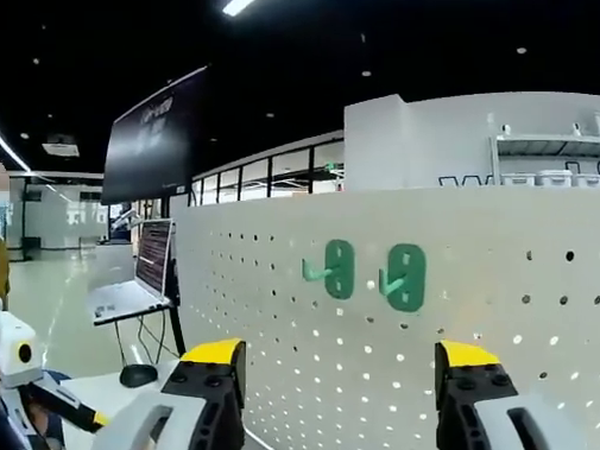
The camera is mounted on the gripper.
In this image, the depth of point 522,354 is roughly 9 centimeters.
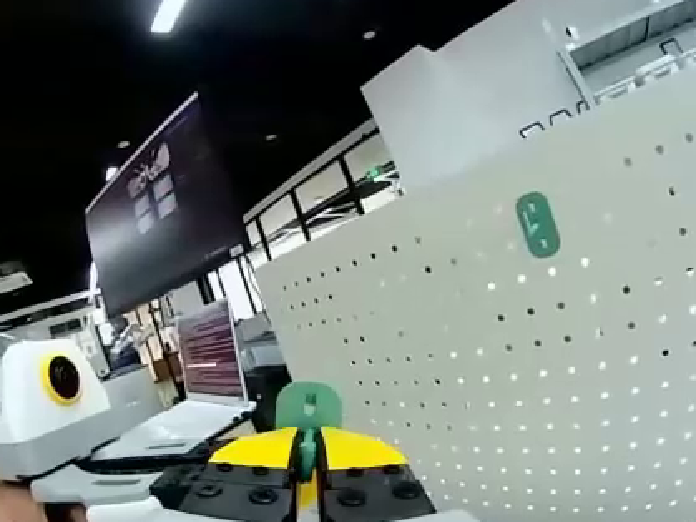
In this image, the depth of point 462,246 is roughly 26 centimeters.
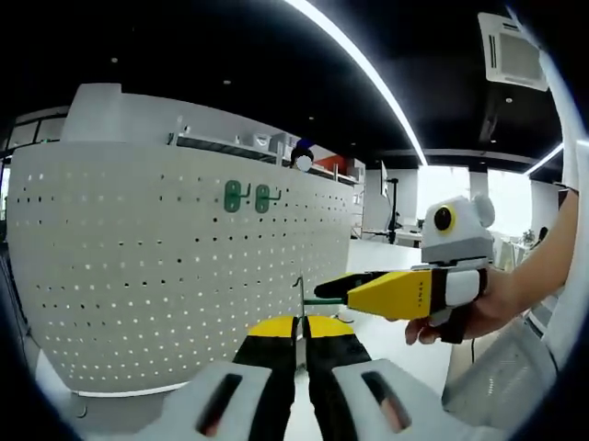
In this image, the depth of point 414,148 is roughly 362 centimeters.
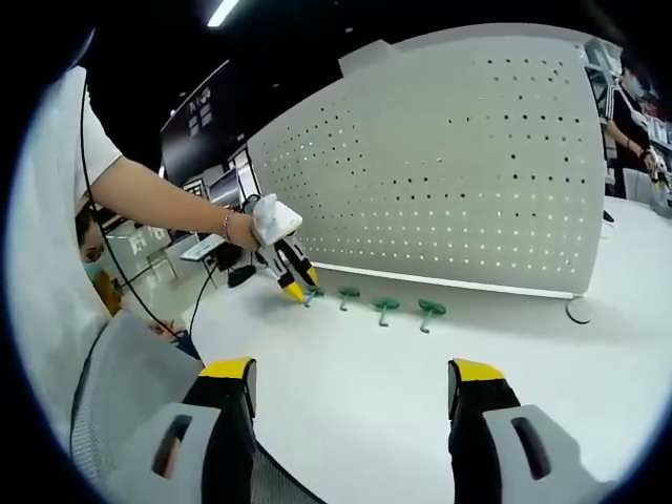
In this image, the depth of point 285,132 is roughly 41 centimeters.
